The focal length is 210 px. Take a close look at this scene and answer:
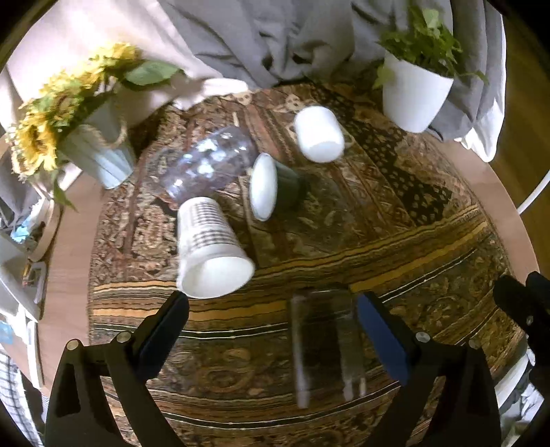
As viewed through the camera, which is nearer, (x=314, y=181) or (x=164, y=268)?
(x=164, y=268)

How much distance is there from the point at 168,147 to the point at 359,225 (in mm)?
377

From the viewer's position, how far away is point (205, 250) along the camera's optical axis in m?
0.172

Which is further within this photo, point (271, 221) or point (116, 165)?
point (116, 165)

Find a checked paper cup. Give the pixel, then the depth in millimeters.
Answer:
[209,247], 175 millimeters

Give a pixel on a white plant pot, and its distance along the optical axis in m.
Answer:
(413, 99), 0.263 m

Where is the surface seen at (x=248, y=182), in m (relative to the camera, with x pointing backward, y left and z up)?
(-0.294, 0.034, 0.073)

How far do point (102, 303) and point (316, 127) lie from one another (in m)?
0.396

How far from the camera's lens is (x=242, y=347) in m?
0.192

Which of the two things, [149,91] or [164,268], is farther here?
[149,91]

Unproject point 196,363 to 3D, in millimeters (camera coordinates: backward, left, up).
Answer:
(-185, 82, -140)

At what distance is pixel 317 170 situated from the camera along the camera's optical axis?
29.4 cm

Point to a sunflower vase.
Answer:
(92, 151)

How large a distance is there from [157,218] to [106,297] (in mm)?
146

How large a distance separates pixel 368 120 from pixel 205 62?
374 mm

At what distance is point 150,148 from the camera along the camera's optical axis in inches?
14.95

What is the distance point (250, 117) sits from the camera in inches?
14.99

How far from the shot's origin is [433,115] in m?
0.288

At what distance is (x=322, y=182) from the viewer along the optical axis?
28.1 centimetres

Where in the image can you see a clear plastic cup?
(209, 165)

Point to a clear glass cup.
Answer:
[327, 343]

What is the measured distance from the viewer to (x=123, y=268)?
0.247m

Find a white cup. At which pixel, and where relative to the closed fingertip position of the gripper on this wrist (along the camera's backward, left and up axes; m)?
(318, 134), offset (-0.127, -0.061, 0.167)
